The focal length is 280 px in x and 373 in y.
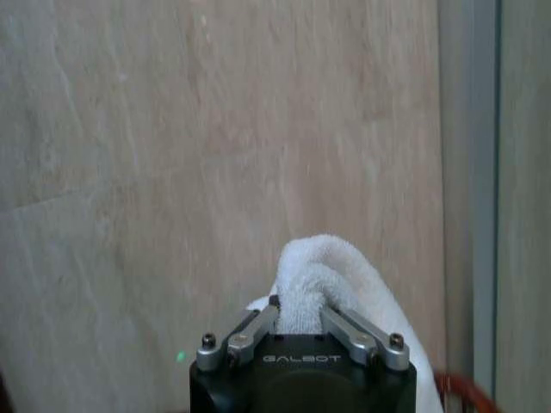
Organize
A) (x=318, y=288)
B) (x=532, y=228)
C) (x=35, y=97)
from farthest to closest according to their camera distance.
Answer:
(x=532, y=228) → (x=35, y=97) → (x=318, y=288)

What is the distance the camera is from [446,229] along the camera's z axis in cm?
30.9

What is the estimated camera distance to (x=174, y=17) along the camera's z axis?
25.7 centimetres

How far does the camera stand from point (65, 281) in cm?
28.4

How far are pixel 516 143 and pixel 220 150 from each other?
0.325 metres

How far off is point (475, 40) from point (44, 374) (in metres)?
0.495

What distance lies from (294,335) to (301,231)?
0.155 metres

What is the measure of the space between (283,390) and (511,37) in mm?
359

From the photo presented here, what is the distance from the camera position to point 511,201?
0.332 metres

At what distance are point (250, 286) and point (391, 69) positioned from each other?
0.224m

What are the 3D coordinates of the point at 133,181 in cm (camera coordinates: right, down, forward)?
(-14.4, -2.2, 27.6)

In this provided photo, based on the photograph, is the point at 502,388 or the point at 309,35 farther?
the point at 502,388

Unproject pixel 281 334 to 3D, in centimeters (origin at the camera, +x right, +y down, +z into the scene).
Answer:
(0.1, 4.9, 15.2)

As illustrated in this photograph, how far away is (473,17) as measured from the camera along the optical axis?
25.1cm

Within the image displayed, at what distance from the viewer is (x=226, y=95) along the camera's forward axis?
0.273m

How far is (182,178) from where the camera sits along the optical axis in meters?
0.280

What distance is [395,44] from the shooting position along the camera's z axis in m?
0.282

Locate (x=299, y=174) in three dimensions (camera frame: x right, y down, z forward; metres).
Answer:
(0.021, -0.030, 0.292)

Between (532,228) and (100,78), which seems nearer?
(100,78)

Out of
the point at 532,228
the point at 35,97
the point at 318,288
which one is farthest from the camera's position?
the point at 532,228

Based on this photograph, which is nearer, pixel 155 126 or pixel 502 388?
pixel 155 126

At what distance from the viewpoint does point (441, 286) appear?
0.329 metres

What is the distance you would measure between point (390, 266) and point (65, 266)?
345mm
